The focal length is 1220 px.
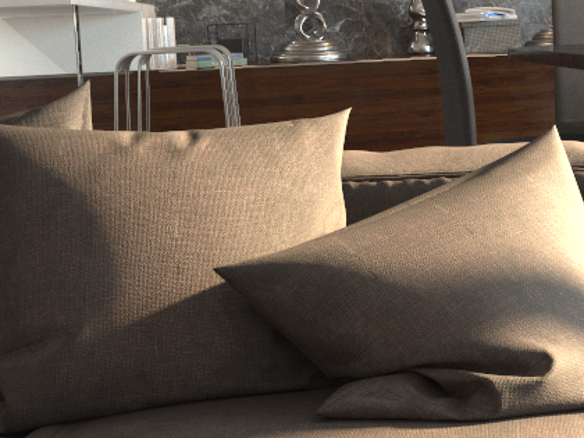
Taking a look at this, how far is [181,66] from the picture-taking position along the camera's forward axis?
6.23 m

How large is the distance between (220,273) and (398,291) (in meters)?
0.21

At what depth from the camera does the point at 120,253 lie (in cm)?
147

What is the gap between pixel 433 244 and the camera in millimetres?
1404

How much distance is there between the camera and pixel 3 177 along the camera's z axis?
1543mm

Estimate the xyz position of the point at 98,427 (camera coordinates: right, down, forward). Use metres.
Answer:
(-0.20, 0.22, 1.39)

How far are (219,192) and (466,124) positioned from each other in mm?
1897

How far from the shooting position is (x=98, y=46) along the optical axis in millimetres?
5804

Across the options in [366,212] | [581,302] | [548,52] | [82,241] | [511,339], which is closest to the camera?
[511,339]

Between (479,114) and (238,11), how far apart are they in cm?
145

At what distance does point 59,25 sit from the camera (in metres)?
5.79

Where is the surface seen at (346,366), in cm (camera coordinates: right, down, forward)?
(6, 16, 137)

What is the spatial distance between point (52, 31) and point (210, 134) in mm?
4372

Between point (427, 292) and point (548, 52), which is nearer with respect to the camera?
point (427, 292)

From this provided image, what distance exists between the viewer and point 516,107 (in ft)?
19.3

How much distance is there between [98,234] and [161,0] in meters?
5.13

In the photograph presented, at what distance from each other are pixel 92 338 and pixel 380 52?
17.2 feet

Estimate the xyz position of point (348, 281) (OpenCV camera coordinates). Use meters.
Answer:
(0.06, 0.07, 1.38)

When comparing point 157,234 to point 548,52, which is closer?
point 157,234

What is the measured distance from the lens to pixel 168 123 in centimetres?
586

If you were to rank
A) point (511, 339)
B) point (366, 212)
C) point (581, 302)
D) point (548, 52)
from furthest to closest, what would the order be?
1. point (548, 52)
2. point (366, 212)
3. point (581, 302)
4. point (511, 339)

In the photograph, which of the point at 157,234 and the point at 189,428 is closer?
the point at 189,428

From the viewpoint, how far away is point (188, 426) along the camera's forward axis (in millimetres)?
1336
